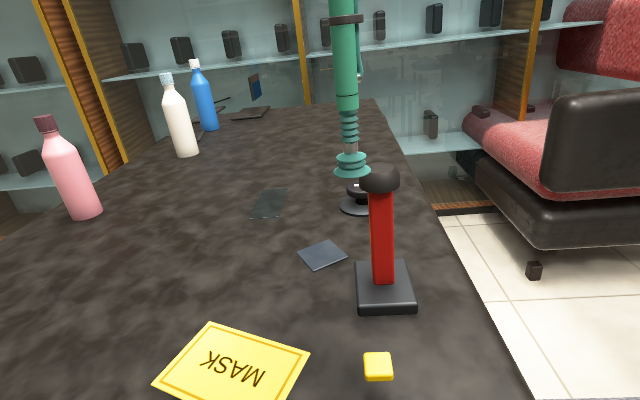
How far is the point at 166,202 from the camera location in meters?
0.77

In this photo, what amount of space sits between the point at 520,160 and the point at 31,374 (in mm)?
1637

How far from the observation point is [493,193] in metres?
1.69

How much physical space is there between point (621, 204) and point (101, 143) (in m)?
2.54

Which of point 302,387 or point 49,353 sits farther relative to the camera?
point 49,353

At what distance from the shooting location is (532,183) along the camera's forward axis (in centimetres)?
136.5

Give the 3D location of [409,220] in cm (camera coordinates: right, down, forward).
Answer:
(15.3, 3.5, 58.1)

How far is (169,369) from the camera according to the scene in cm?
35.9

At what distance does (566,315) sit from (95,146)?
243.7 cm

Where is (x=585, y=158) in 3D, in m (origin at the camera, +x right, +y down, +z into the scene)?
(0.899, -0.140, 1.151)

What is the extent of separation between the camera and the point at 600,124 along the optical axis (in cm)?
109.9

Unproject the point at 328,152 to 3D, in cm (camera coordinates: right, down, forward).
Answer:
(2.4, -13.4, 96.1)

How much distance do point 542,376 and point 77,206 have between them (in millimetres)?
1394

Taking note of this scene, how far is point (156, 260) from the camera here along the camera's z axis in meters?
0.56

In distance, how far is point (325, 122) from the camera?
4.231 ft

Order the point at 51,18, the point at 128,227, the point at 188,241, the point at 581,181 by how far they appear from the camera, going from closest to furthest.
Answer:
the point at 188,241, the point at 128,227, the point at 581,181, the point at 51,18

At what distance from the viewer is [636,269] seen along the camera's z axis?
1.47 meters

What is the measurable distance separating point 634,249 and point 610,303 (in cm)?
46.4

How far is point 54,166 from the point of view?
66.8 cm

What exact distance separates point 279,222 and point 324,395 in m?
0.35

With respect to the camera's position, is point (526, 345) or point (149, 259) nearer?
point (149, 259)

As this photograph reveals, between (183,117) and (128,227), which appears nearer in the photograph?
(128,227)

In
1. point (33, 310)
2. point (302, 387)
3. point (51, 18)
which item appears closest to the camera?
point (302, 387)
